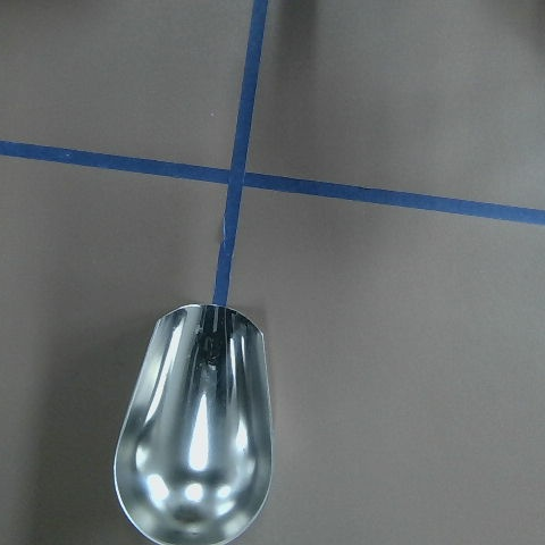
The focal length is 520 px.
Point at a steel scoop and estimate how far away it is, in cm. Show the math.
Pixel: (193, 460)
Endpoints: (123, 424), (270, 424)
Apparent size = 270 − 123 = 147 px
Actual size ≈ 9.5 cm
Distance = focal length × actual size / apparent size = 520 × 9.5 / 147 = 33.6 cm
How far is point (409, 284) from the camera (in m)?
0.36
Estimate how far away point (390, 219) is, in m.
0.36
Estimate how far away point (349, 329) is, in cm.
36.1
